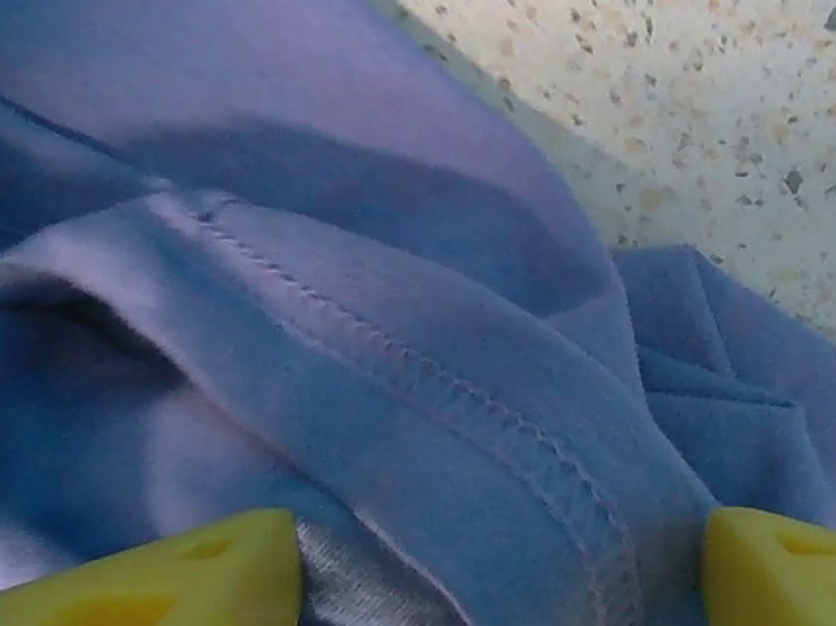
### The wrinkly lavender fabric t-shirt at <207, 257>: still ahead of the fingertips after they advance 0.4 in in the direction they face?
Yes

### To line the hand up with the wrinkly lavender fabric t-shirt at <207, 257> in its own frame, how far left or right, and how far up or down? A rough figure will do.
4 cm to the left, then 3 cm up

